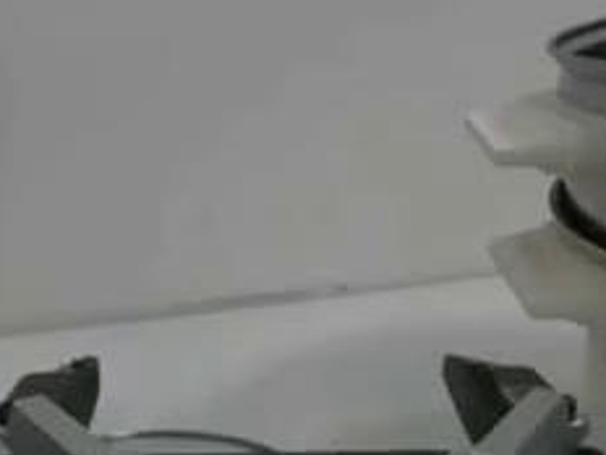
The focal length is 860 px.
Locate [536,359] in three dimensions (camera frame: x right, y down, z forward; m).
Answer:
(0.155, 0.087, 0.598)

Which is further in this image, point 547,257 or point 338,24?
point 338,24

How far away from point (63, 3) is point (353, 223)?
299 mm

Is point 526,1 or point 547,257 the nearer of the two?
point 547,257

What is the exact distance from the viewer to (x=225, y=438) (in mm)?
537

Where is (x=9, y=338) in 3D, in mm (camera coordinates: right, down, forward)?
(-253, 95, 723)

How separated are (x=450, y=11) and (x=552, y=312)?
0.39 m

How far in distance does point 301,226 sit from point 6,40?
0.29m

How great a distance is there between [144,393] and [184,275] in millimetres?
155

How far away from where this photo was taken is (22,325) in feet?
2.47

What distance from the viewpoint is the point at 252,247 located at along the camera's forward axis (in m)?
0.74

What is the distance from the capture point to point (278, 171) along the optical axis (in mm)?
716

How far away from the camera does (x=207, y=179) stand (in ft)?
2.35

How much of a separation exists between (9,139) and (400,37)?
33.4 cm

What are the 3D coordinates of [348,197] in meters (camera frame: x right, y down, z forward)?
(0.036, -0.026, 0.725)

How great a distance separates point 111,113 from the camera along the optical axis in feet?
2.28

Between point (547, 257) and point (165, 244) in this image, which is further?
point (165, 244)

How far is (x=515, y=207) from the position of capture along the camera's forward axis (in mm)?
733

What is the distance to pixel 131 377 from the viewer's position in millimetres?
629

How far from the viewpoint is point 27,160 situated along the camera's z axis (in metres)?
0.71

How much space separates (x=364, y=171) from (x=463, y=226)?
0.10 metres
